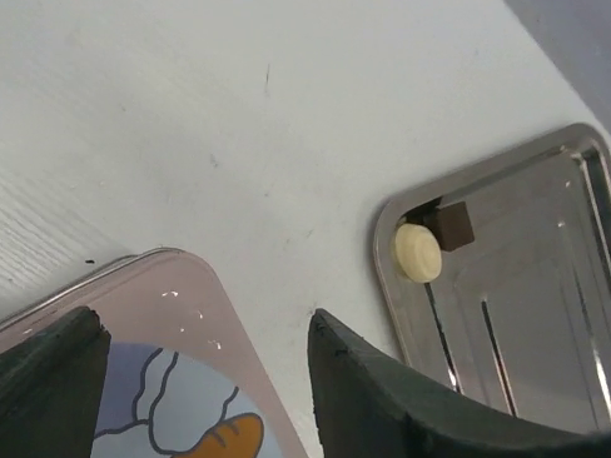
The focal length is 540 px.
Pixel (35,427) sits 9 centimeters from the camera.
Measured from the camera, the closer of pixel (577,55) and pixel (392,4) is pixel (392,4).
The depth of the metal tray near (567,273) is 45 centimeters.
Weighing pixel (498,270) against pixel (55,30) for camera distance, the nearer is pixel (55,30).
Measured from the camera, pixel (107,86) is 26 centimeters away.
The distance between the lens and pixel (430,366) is 36 centimeters.
